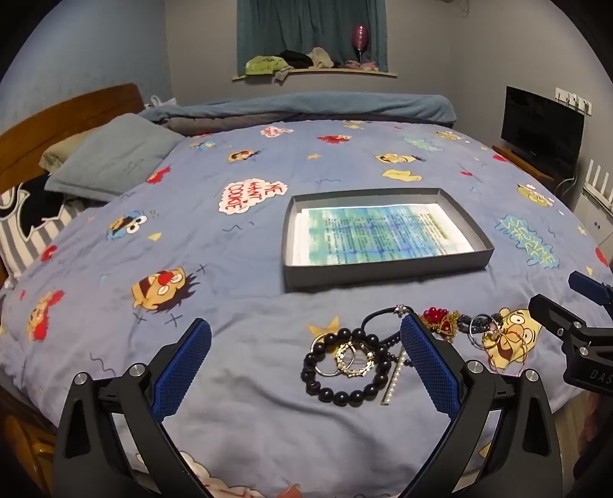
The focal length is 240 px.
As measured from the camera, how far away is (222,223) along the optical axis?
42.2 cm

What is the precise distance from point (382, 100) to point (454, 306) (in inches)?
48.42

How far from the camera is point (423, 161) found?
61.0 centimetres

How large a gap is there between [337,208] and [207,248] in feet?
0.791

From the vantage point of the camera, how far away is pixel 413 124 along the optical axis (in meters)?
1.042

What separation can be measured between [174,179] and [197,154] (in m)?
0.222

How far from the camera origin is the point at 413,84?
1.816 m

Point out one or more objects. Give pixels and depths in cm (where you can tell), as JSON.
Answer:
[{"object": "grey shallow box", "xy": [387, 268], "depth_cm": 27.0}, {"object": "black bead bracelet", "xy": [345, 368]}, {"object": "Sesame Street bedspread", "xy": [249, 291], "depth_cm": 29.4}]

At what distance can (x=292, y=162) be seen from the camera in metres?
0.633

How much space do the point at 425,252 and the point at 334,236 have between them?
0.144 metres

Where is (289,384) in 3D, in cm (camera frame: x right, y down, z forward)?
(-1.7, 12.8, 20.4)

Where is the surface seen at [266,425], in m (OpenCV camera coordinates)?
(-0.038, 0.161, 0.175)

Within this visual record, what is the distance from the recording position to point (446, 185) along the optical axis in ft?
1.581

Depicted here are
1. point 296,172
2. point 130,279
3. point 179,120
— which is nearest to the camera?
point 130,279

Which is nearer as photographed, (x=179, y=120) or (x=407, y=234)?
(x=407, y=234)

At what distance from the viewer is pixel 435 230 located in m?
0.355

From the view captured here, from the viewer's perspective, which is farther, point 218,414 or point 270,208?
point 270,208

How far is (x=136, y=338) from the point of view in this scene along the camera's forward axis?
0.752ft
